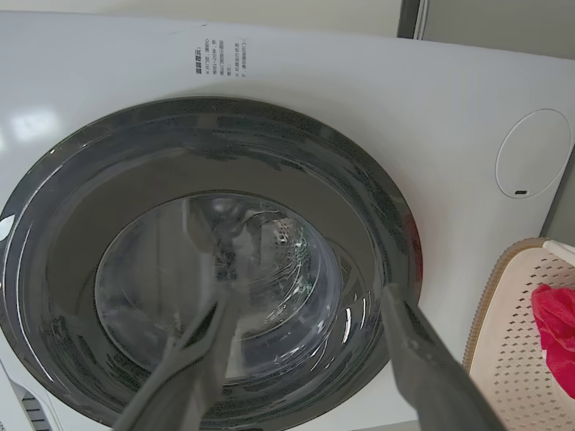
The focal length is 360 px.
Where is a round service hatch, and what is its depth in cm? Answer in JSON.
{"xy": [533, 154], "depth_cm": 42.7}
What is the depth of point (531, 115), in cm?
40.6
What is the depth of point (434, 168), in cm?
41.4
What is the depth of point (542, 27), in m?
0.489
